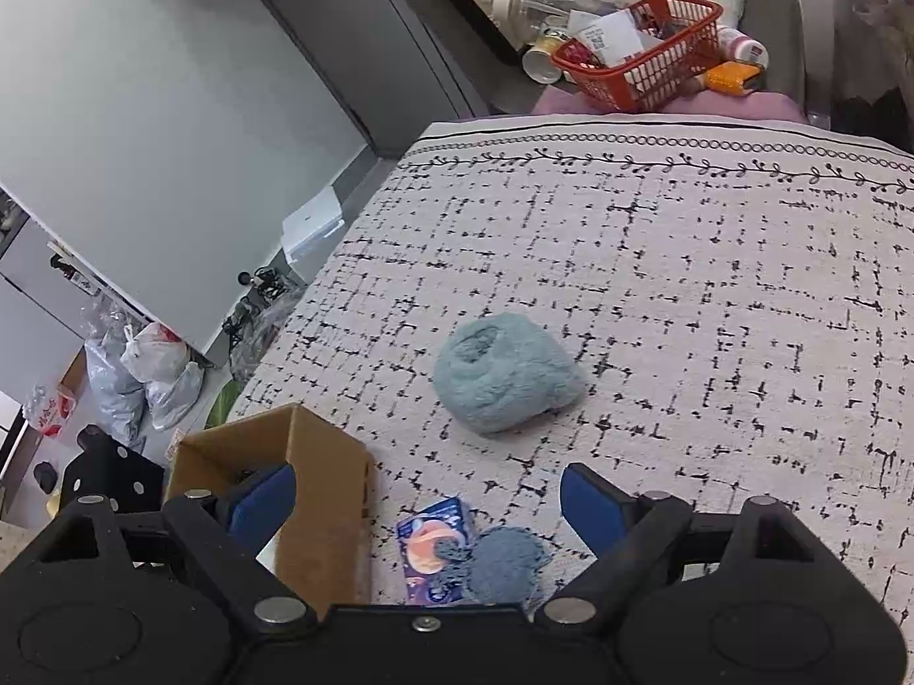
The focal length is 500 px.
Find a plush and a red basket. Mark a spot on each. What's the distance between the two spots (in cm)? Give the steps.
Plush: pixel (502, 371), depth ≈ 29.9 cm
Red basket: pixel (645, 82), depth ≈ 43.0 cm
Gap across the image ≈ 34.8 cm
Depth gap = 43.0 − 29.9 = 13.1 cm
Distance = √(gap across the image² + depth gap²) = √(34.8² + 13.1²) = 37.2 cm
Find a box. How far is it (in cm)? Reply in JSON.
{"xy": [321, 547], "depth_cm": 29.0}
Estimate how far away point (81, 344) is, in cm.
201.7
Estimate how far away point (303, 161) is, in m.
1.444
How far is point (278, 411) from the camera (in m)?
0.329
